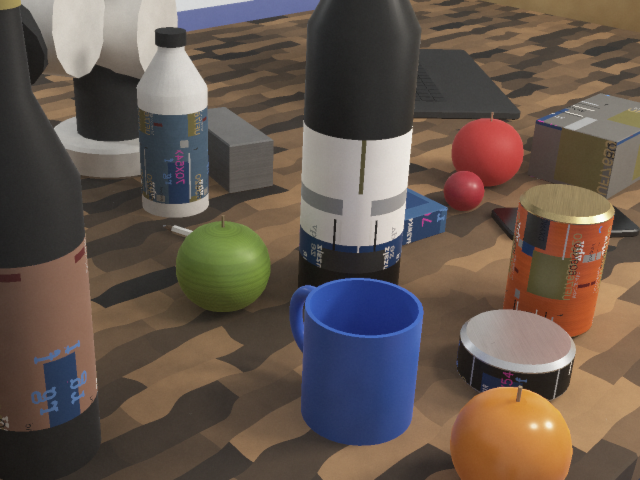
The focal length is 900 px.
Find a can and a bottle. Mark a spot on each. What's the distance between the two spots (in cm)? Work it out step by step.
Can: pixel (515, 353), depth ≈ 64.5 cm
Bottle: pixel (173, 130), depth ≈ 87.1 cm
Gap in the image plane ≈ 34.0 cm
Depth gap = 87.1 - 64.5 = 22.6 cm
Total distance = √(gap in the image plane² + depth gap²) = √(34.0² + 22.6²) = 40.8 cm
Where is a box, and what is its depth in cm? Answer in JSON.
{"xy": [589, 145], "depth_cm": 99.5}
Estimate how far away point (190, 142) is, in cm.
88.4
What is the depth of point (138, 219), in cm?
90.4
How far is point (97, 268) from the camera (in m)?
0.807
